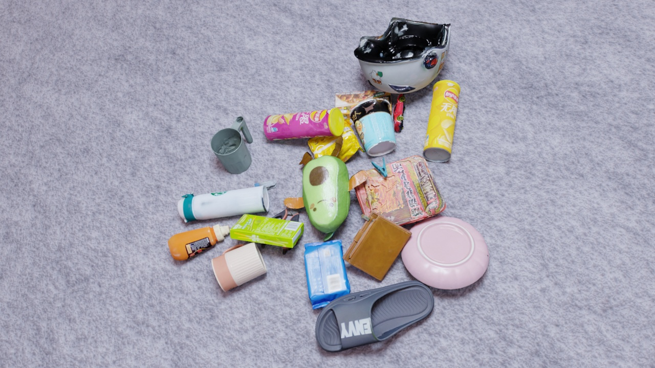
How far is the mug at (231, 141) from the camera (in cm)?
124.0
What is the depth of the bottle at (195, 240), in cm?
115.3
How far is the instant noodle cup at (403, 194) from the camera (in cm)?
111.7
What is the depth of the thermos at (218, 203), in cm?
118.4
